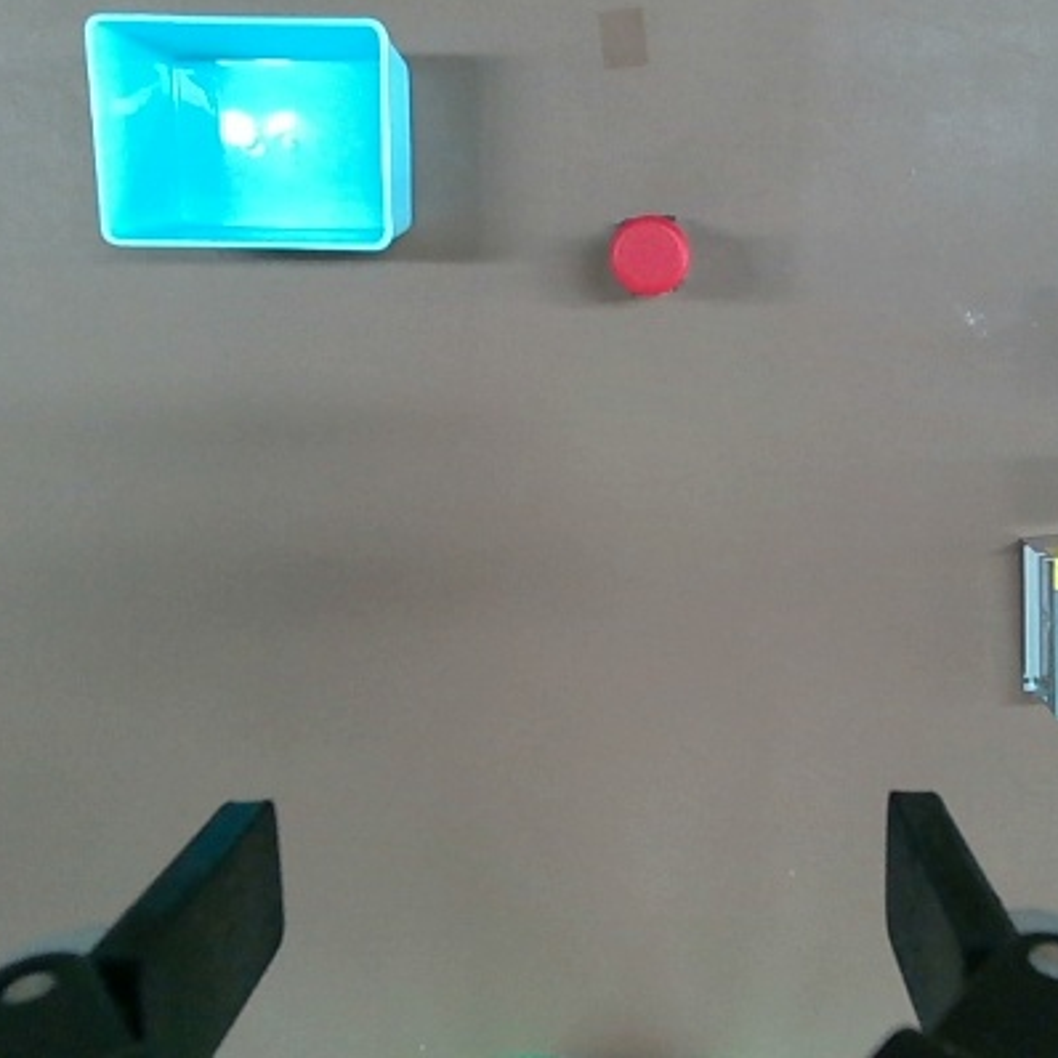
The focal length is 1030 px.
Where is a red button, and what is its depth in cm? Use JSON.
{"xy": [649, 245], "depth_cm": 50.0}
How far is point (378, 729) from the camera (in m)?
0.63
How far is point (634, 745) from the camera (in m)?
0.63
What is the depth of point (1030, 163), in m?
0.56
